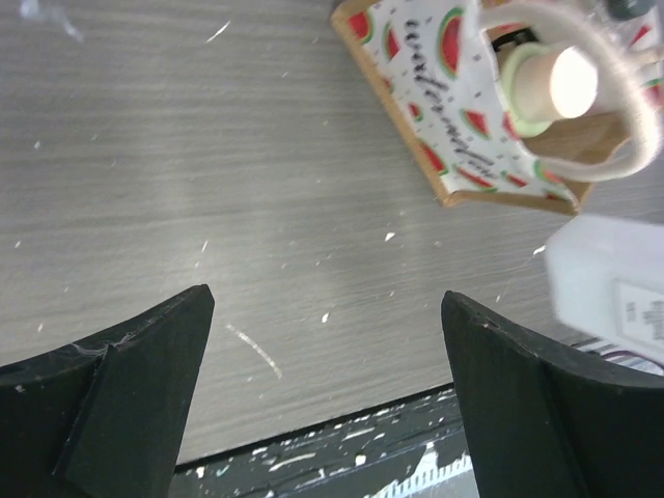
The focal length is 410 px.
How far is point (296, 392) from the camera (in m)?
0.410
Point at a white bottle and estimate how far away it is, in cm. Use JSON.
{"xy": [605, 261], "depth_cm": 23.6}
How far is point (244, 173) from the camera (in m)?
0.350
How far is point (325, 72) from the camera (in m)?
0.364
